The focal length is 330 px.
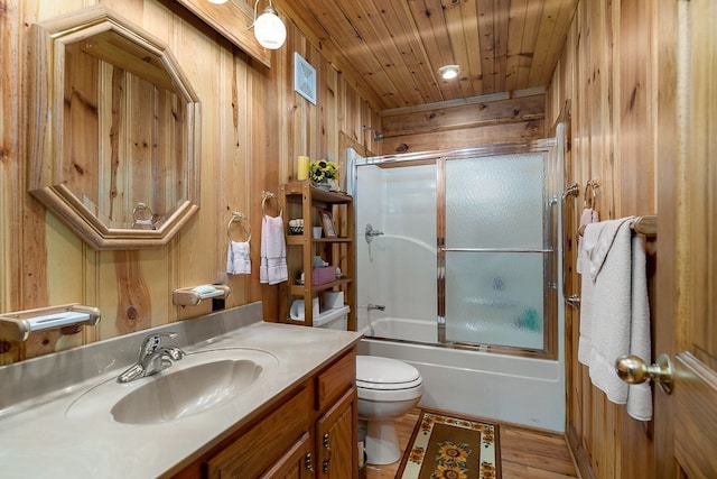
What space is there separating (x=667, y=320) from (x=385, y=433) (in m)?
1.57

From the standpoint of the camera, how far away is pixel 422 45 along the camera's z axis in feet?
7.25

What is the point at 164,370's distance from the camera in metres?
1.01

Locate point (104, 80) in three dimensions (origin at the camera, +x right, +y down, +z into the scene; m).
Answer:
(-0.76, -0.47, 1.00)

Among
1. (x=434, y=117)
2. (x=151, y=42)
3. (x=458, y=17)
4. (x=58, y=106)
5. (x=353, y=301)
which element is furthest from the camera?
(x=434, y=117)

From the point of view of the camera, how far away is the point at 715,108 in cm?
45

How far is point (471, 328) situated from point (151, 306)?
2.09 m

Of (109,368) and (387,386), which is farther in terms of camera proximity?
(387,386)

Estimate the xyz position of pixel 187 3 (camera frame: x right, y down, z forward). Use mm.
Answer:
(-617, -849, 1204)

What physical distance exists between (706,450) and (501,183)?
2.18m

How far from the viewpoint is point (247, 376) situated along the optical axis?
1074 mm

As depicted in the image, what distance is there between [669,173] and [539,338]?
6.59ft

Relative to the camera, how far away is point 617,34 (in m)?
1.19

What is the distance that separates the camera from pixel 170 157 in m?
1.20

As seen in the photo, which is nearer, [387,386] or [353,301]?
[387,386]

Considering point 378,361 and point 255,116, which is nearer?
point 255,116

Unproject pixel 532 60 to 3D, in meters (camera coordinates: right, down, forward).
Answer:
(1.25, -1.29, 2.40)

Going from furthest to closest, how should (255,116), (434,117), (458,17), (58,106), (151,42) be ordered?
(434,117) → (458,17) → (255,116) → (151,42) → (58,106)

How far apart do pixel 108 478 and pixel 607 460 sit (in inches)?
63.0

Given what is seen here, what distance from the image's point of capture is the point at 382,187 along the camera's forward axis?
2.86 meters

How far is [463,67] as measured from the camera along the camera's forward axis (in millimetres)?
2525

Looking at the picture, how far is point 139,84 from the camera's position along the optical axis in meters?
1.10

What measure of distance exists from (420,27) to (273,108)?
3.44ft
